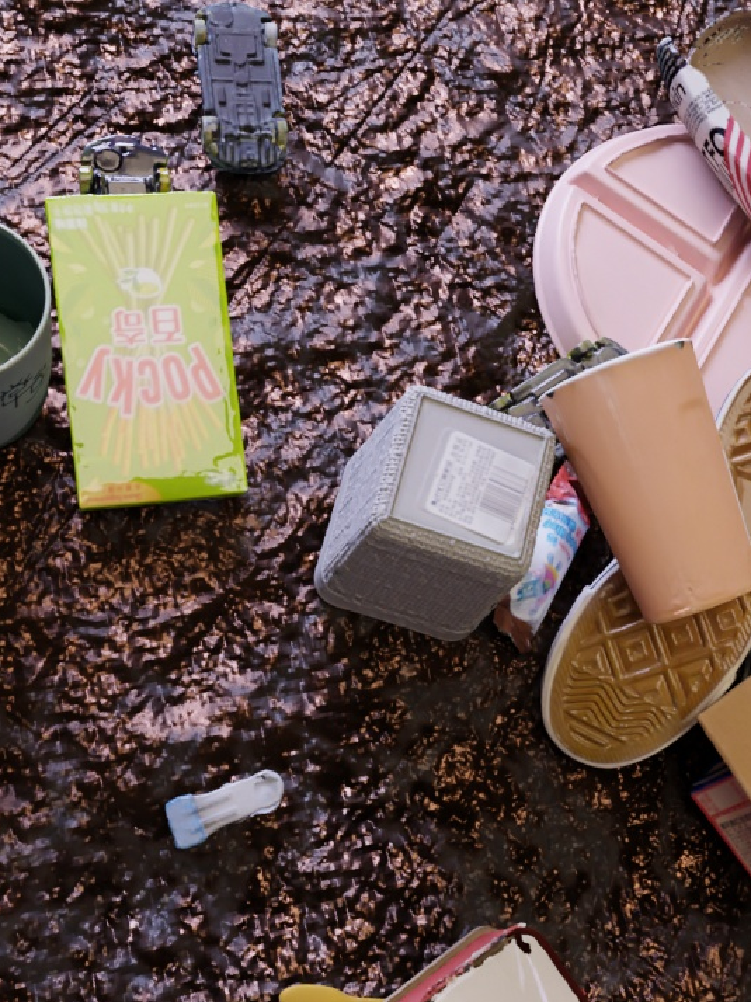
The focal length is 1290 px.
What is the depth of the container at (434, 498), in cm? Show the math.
Endpoints: (473, 401), (402, 626)
Actual size ≈ 11.7 cm
Size in pixels = √((473 − 402)² + (626 − 401)²) = 236 px
Depth = focal length × actual size ÷ size in pixels = 1290 × 11.7 ÷ 236 = 64.0 cm
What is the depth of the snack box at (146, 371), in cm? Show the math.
Endpoints: (129, 194), (164, 502)
Actual size ≈ 15.7 cm
Size in pixels = √((164 − 129)² + (502 − 194)²) = 310 px
Depth = focal length × actual size ÷ size in pixels = 1290 × 15.7 ÷ 310 = 65.3 cm
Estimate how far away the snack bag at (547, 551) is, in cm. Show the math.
Endpoints: (574, 475), (504, 634)
Actual size ≈ 9.3 cm
Size in pixels = √((574 − 504)² + (634 − 475)²) = 174 px
Depth = focal length × actual size ÷ size in pixels = 1290 × 9.3 ÷ 174 = 68.9 cm
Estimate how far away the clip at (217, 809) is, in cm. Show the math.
Endpoints: (169, 826), (284, 789)
Actual size ≈ 5.8 cm
Size in pixels = √((284 − 169)² + (826 − 789)²) = 121 px
Depth = focal length × actual size ÷ size in pixels = 1290 × 5.8 ÷ 121 = 61.8 cm
